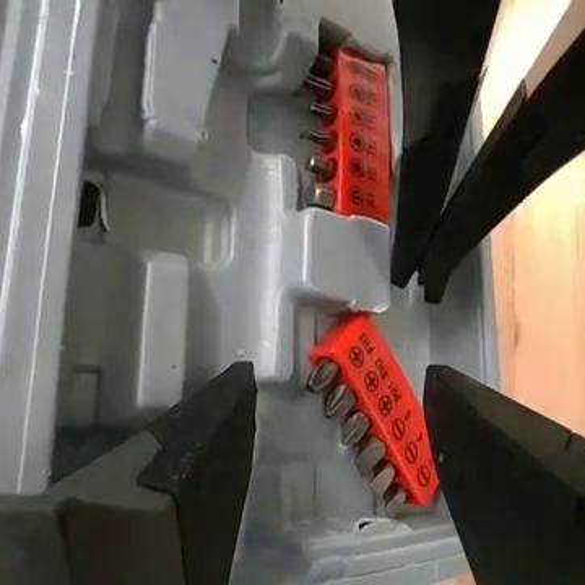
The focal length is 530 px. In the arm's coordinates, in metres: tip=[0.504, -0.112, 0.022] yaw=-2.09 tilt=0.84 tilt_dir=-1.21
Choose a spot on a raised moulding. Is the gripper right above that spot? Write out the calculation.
Raised moulding: pixel (342, 260)
Where the gripper would land: (290, 394)
Error right in the picture ≈ 0.008 m
Error up in the picture ≈ 0.031 m
Picture right, in the arm's axes = (cos(yaw), sin(yaw)) = (cos(-2.09), sin(-2.09)) = (-0.496, -0.868)
Picture up, in the arm's axes = (-sin(yaw), cos(yaw)) = (0.868, -0.496)
Move = error right × picture right + error up × picture up = 0.008 × (-0.496, -0.868) + 0.031 × (0.868, -0.496) = (0.023, -0.022) m
Goal = tip + move = (0.504, -0.112) + (0.023, -0.022) = (0.527, -0.134) m
Length of the move = √(0.023² + (-0.022)²) = 0.032 m
Lined up (within 0.02 m)? 0.032 ≥ 0.02, so no
